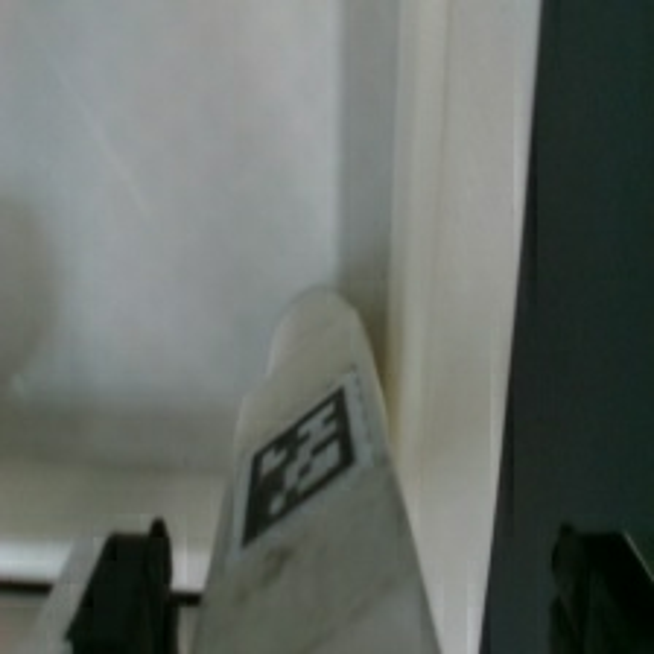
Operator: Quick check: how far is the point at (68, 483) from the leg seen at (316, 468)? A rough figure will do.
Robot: distance from the point at (68, 483) to the leg seen at (316, 468) is roughly 0.09 meters
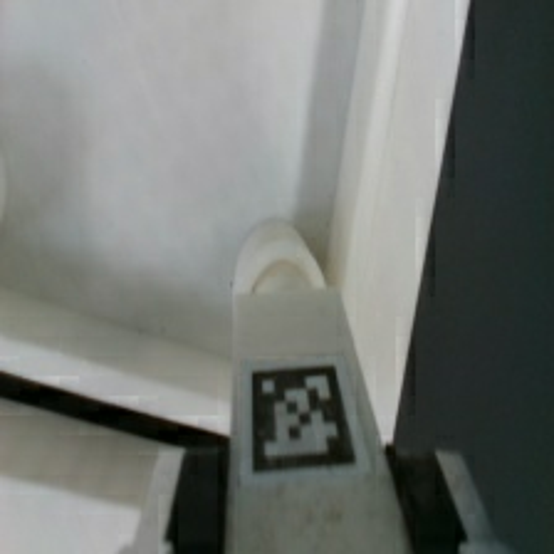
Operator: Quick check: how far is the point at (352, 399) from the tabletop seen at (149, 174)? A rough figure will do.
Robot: distance from the point at (352, 399) to the tabletop seen at (149, 174) is roughly 0.10 meters
